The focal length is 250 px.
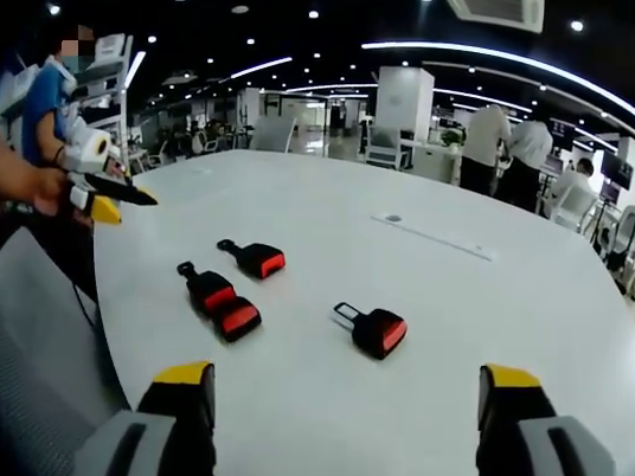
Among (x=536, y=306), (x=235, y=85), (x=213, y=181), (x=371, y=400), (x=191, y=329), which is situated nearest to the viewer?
(x=371, y=400)

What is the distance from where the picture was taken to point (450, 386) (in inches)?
7.85

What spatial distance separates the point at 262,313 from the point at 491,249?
1.629 feet

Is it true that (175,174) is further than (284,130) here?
No

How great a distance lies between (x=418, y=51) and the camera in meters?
3.703

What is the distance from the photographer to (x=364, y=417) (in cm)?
18.0

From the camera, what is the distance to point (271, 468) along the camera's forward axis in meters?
0.135

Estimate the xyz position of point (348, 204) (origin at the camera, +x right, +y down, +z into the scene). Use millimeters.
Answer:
(84, -92, 669)

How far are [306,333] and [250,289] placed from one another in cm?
11.3

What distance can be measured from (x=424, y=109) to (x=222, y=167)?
4.984 meters

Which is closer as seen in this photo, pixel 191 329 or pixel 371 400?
pixel 371 400

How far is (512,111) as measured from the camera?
3768mm

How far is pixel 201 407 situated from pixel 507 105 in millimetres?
6676

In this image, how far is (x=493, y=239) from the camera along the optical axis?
0.512 metres

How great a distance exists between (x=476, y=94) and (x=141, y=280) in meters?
6.808

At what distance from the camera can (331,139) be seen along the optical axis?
19.422 feet

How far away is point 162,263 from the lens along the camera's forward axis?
0.397 m

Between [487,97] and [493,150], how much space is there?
4074 mm

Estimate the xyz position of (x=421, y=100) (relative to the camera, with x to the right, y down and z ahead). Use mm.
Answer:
(2093, -2957, 4365)

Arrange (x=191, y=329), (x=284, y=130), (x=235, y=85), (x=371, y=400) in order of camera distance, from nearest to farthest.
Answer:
(x=371, y=400) → (x=191, y=329) → (x=284, y=130) → (x=235, y=85)

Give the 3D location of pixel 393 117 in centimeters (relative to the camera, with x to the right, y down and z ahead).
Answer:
(158.4, -262.3, 477.8)

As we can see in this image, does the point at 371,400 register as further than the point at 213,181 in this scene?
No

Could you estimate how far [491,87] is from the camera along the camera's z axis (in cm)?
400.0
